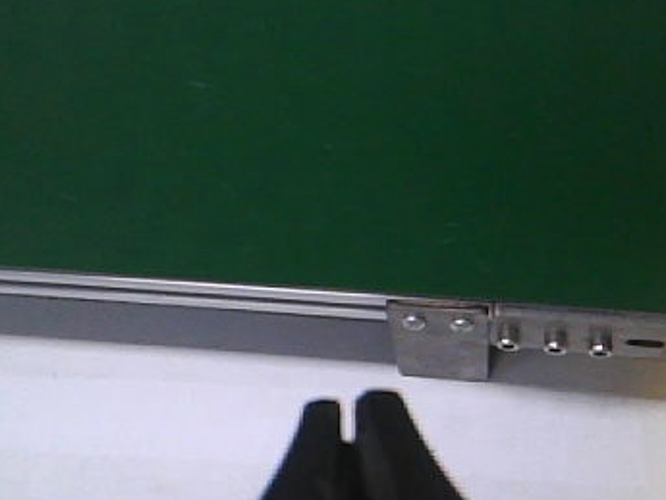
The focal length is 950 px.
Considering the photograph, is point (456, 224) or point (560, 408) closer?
point (456, 224)

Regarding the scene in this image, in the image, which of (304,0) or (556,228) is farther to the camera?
(304,0)

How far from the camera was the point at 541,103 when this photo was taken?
334 mm

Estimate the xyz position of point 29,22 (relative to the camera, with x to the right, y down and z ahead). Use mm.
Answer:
(-121, -91, 378)

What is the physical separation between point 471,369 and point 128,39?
182mm

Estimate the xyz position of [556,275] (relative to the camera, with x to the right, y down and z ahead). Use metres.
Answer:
(0.072, 0.008, 0.305)

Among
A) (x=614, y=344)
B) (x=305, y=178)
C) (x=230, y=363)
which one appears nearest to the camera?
(x=614, y=344)

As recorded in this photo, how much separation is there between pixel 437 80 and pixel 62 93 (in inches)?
5.59

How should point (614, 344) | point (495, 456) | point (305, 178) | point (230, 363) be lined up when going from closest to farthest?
point (614, 344)
point (305, 178)
point (495, 456)
point (230, 363)

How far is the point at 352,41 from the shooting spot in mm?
356

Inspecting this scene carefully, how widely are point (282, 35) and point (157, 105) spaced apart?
0.054 m

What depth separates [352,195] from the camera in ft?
1.076

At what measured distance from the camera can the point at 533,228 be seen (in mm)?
314

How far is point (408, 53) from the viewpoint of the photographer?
0.350 meters

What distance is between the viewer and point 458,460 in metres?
0.356

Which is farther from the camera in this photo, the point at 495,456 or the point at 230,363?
the point at 230,363

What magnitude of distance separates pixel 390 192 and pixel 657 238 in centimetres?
8.8

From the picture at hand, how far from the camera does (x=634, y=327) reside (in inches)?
11.69

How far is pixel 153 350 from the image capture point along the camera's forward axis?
391mm

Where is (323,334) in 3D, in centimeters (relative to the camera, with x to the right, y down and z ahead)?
(-0.4, 3.4, 38.2)

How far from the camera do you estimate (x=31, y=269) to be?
1.084ft

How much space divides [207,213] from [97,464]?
11.4cm

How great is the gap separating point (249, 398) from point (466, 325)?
0.106m
